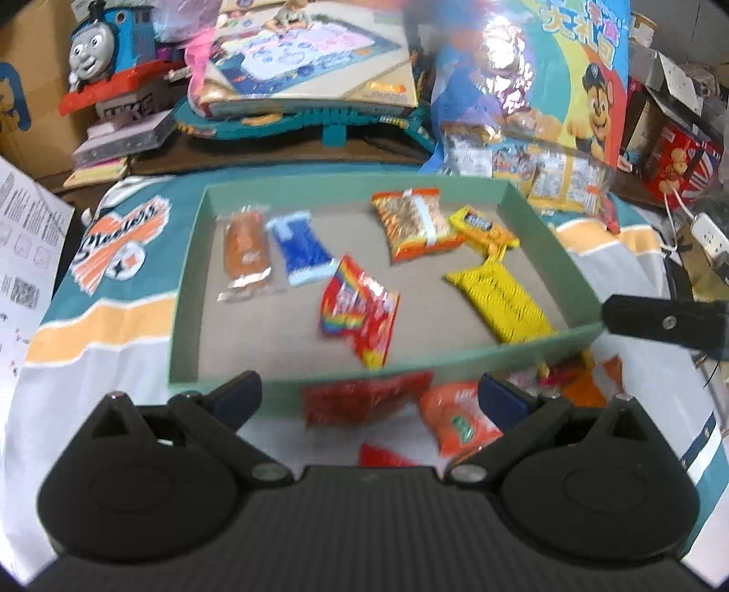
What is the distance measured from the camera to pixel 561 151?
1.343 feet

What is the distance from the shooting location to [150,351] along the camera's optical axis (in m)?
0.26

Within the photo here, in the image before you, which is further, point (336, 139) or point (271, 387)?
point (336, 139)

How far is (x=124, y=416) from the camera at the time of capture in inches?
2.77

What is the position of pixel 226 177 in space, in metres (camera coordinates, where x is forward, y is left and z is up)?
(0.438, 0.203, 0.165)

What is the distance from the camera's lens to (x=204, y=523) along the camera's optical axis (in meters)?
0.04

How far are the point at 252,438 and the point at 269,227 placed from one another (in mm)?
225

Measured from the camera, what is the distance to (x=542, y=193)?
45.5 cm

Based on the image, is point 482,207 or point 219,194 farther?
point 482,207

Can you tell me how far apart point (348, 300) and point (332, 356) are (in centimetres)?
4.9

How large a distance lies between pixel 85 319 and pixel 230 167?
11.94 inches

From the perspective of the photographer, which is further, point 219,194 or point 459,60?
point 459,60

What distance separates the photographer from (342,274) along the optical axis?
0.942 feet

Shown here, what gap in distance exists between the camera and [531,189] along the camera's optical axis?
45.7 cm

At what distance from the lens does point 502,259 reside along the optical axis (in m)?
0.38

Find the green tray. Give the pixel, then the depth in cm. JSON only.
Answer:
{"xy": [182, 292], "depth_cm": 24.3}

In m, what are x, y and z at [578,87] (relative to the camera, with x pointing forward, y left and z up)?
(0.359, -0.312, 0.302)

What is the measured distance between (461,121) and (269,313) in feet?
1.18
